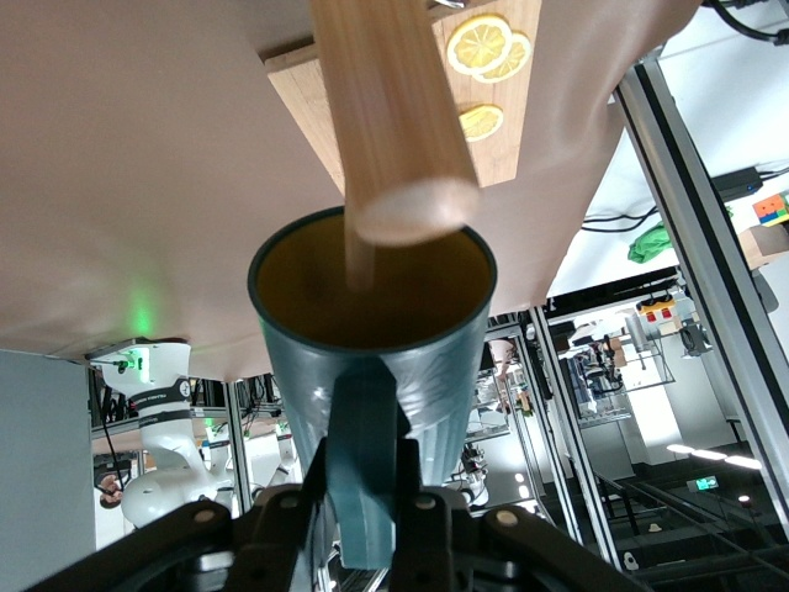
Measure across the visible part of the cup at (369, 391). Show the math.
True size ≈ 6.9 cm
Opposite edges: (275, 376), (470, 407)
Apparent size = √((470 − 275)² + (407 − 376)²) = 197 px
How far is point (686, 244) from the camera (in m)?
0.47
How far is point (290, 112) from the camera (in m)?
0.48
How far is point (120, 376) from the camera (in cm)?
108.4
